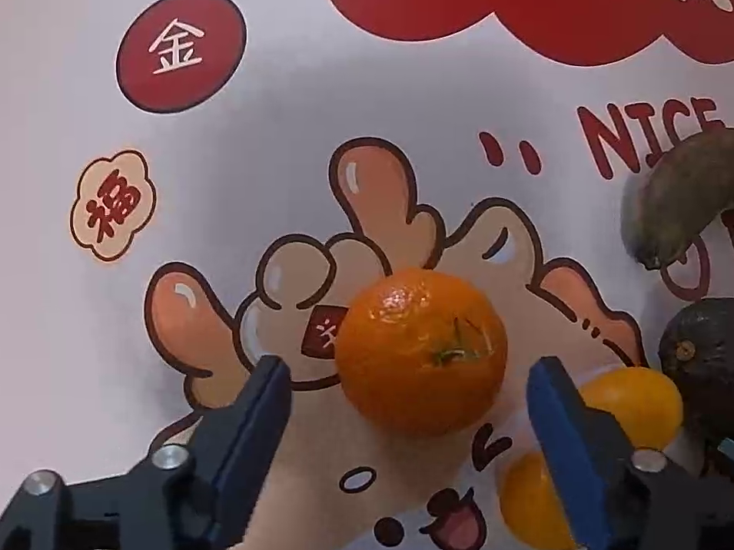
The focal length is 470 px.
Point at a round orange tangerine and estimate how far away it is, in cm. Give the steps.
Location: (422, 349)
Edge pixels: (338, 331), (504, 376)
Size in the image = √((504 − 338)² + (376 − 331)²) = 172 px
True size ≈ 4.2 cm
Distance from the camera = focal length × true size ÷ size in the image = 470 × 4.2 ÷ 172 = 11.5 cm
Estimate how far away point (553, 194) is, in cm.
16.2
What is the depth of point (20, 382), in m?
0.119
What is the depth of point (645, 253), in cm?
14.7
